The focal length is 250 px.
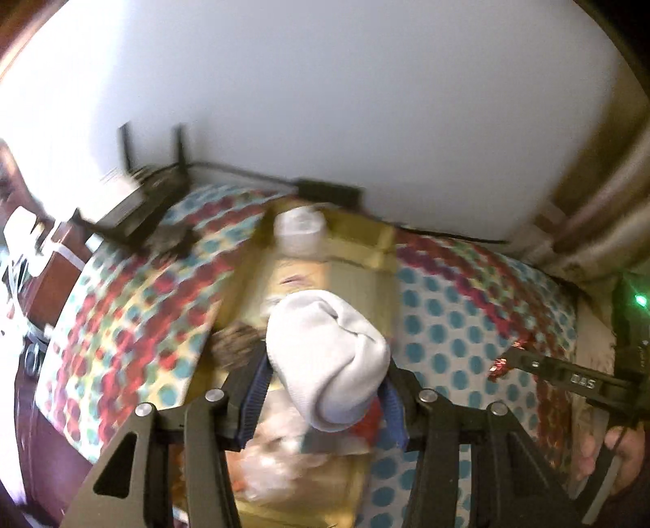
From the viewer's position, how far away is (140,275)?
0.263m

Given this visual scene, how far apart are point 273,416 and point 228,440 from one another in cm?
12.8

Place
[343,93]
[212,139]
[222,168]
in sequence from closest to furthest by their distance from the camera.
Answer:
[343,93], [212,139], [222,168]

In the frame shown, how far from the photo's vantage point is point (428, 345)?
257 millimetres

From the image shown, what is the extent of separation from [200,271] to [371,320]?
21.0 centimetres

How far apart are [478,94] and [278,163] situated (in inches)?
11.39

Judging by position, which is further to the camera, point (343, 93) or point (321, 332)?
point (343, 93)

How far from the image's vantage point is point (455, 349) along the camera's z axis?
257 mm

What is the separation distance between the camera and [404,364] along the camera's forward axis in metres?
0.244

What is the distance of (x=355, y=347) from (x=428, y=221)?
1.091 feet

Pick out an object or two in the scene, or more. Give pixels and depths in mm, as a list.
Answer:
- white sock ball [325, 358]: 86 mm
- gold box [366, 260]: 303 mm

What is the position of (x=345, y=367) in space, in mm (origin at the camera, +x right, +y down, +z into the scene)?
(9, 31, 84)

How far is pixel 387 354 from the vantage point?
0.090 m

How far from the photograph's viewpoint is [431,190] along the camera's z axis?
0.315 metres

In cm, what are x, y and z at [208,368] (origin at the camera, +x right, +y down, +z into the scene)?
(-10.1, 8.0, 19.8)

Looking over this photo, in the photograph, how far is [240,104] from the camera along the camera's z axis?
0.845ft

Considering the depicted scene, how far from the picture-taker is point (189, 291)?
26.2cm

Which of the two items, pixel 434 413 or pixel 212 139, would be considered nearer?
pixel 434 413
